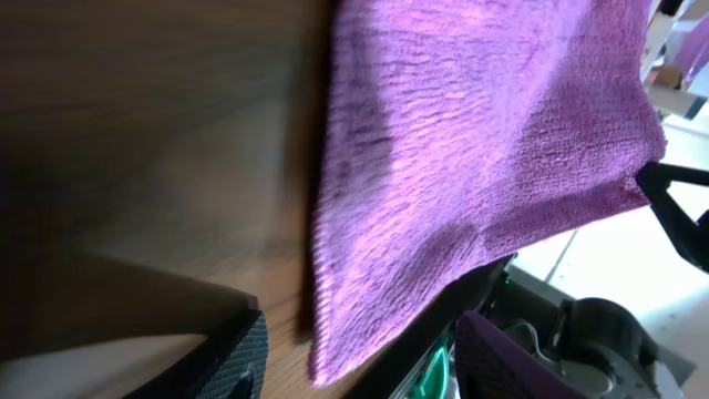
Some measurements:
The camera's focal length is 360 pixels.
| vertical gripper jog to the cloth located at [493, 137] in wrist frame | up: 22 millimetres |
| forward gap from fingertips along the approach axis to the cloth located at [493, 137] | 102 millimetres |
| TCP lateral offset to the cloth located at [493, 137] | right: 68 millimetres |
